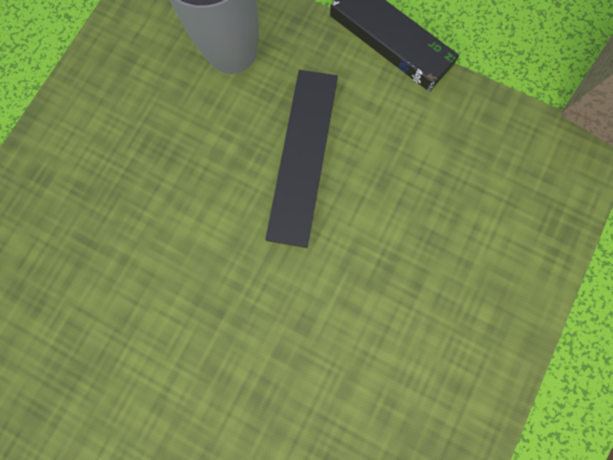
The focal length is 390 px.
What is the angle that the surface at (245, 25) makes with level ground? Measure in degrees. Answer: 87 degrees
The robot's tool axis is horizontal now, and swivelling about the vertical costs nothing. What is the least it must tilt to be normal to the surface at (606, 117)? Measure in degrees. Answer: 0 degrees
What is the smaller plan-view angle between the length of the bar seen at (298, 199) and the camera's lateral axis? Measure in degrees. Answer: 80 degrees
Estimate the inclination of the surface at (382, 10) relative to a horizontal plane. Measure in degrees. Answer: 0 degrees
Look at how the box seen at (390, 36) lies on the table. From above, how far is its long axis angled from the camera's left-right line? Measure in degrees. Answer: 42 degrees
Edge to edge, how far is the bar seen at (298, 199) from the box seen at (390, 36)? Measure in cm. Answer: 3.2 centimeters
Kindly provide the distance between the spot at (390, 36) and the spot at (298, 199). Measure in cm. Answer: 12.1 centimeters
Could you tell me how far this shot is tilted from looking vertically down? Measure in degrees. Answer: 10 degrees
